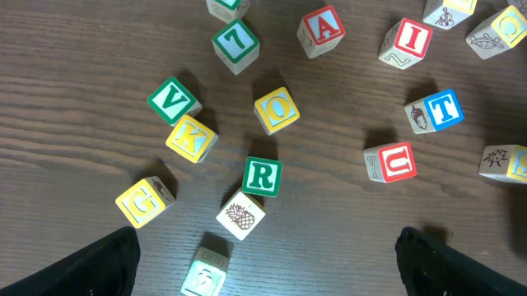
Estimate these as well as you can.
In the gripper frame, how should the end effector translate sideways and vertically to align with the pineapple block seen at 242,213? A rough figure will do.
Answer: It's 2cm left and 7cm down in the gripper's frame.
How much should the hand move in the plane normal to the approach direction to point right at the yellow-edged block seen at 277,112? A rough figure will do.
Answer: Just 1cm right and 0cm up.
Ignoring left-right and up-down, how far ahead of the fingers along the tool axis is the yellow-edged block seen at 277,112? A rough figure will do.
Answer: It's 14cm.
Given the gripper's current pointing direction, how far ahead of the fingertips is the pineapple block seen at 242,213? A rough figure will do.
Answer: Estimated 10cm.
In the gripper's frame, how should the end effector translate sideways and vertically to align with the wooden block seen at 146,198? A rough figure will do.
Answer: To line the gripper up with the wooden block seen at 146,198 in its own frame, it should move 9cm left and 6cm down.
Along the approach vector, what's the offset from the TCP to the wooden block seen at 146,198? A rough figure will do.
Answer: 10cm in the pointing direction.
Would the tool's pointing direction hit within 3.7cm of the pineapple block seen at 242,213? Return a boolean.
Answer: false
